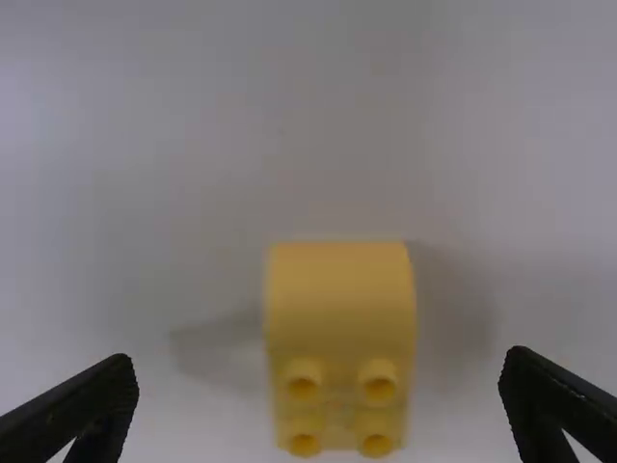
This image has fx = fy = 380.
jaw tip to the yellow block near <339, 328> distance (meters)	0.024
